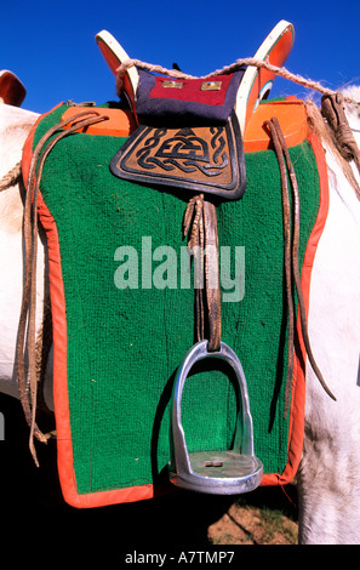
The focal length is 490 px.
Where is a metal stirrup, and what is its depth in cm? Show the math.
Location: (215, 462)
Edge pixels: (204, 341), (220, 494)
Size in the image = sqrt((220 - 204)**2 + (494 - 341)**2) = 154 px
True size ~ 21.1 cm
Depth = focal length * true size / size in the image = 490 * 21.1 / 154 = 67.1 cm
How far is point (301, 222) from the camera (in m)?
0.722
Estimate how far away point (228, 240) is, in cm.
73.0
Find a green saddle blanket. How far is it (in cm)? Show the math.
Location: (156, 319)
Edge pixels: (124, 141), (164, 486)
Size in the image = sqrt((164 - 124)**2 + (486 - 141)**2) = 347 px
True size ~ 51.4 cm
Depth = focal length * true size / size in the image = 490 * 51.4 / 347 = 72.6 cm
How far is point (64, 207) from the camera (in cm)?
71.5
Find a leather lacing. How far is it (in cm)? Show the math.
Location: (30, 273)
Edge pixels: (35, 462), (60, 123)
Size in the image = sqrt((60 - 35)**2 + (462 - 123)**2) = 340 px
True size ~ 50.3 cm
Depth = focal length * true size / size in the image = 490 * 50.3 / 340 = 72.5 cm
